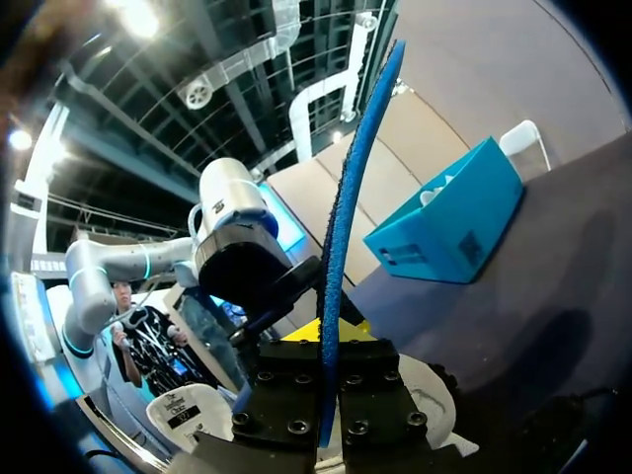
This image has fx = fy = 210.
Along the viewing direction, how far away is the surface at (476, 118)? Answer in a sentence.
The z-distance from the camera to the surface at (476, 118) is 144.9 cm.
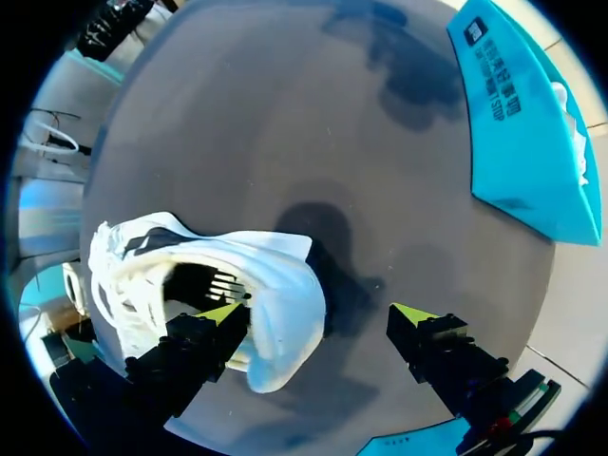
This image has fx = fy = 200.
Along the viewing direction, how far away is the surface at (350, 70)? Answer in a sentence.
The z-distance from the camera to the surface at (350, 70) is 16.8 cm.
